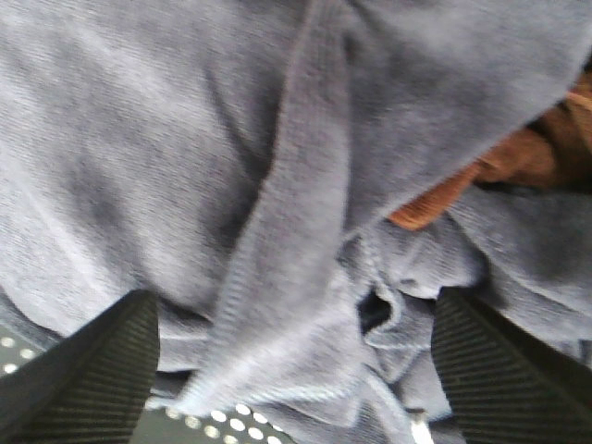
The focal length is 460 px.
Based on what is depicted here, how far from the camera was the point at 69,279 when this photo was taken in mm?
186

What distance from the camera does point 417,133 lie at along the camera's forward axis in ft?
0.464

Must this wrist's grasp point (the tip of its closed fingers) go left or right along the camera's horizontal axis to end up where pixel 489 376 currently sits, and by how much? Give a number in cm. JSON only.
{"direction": "right", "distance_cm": 3.9}

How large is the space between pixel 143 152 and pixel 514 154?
0.125m

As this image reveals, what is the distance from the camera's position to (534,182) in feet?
0.529

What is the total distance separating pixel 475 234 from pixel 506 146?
3.3 centimetres

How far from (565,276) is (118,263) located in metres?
0.157

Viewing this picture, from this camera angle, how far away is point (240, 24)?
13.8 cm

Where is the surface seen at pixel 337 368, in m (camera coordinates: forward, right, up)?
(0.168, 0.016, -0.061)

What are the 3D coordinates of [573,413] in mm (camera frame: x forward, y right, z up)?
(66, 40, -31)

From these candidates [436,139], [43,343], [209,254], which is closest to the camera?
[436,139]

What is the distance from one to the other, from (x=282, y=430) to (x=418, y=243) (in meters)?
0.131

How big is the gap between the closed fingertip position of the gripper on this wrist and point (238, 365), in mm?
25

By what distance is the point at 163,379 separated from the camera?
204 millimetres

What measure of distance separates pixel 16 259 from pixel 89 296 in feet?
0.116

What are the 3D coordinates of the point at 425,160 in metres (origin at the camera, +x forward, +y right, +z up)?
(0.144, 0.042, 0.013)

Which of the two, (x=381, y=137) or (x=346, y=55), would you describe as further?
(x=381, y=137)

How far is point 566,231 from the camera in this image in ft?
0.517

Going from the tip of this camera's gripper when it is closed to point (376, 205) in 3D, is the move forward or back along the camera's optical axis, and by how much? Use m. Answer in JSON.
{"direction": "forward", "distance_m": 0.035}

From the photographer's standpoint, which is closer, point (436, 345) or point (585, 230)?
point (436, 345)

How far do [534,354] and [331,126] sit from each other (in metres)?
0.066

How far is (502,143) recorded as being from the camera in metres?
0.148

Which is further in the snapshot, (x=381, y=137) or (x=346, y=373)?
(x=346, y=373)

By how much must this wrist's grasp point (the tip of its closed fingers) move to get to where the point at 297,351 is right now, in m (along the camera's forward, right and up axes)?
(0.033, 0.001, -0.018)

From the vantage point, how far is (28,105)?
0.528 ft

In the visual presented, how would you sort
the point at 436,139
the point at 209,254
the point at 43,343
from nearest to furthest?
the point at 436,139 < the point at 209,254 < the point at 43,343

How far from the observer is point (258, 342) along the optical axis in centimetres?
12.9
